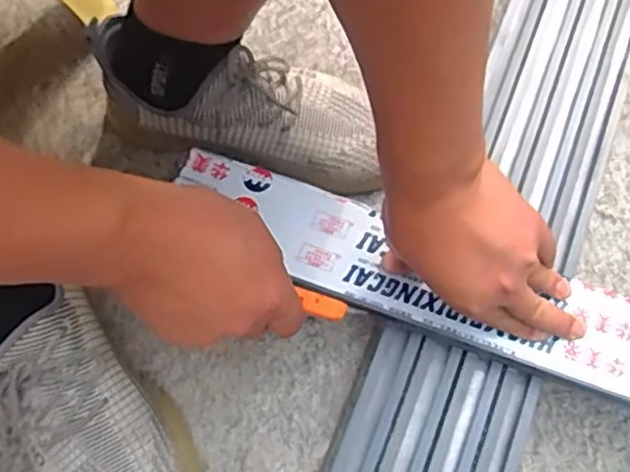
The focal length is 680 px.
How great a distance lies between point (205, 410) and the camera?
61.3 cm

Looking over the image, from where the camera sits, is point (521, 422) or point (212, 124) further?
point (212, 124)

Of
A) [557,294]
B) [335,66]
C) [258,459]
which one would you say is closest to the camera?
[557,294]

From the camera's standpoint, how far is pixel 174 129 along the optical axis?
0.635 meters

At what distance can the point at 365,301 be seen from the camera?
0.542 meters

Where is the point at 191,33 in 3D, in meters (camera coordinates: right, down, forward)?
(-0.094, -0.157, 0.544)

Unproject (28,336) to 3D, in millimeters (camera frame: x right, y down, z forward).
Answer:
(-205, 73, 517)

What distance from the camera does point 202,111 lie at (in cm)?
59.1

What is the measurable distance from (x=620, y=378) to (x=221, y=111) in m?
0.394

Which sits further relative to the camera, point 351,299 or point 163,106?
point 163,106

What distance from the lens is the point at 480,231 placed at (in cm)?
43.5

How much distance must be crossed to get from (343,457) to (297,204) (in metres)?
0.210

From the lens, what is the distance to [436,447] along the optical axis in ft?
1.769

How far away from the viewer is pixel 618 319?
0.524m

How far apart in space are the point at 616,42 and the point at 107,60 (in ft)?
1.561

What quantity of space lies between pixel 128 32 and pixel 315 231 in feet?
0.783

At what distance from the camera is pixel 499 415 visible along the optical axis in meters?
0.544

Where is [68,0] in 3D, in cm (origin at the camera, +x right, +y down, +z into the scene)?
(-23.2, -22.4, 68.1)

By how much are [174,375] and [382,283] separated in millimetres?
215

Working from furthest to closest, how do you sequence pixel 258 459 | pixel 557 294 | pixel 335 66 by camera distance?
pixel 335 66
pixel 258 459
pixel 557 294

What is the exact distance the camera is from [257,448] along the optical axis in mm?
598

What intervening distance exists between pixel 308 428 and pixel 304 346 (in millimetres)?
73

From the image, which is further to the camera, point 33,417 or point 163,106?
point 163,106
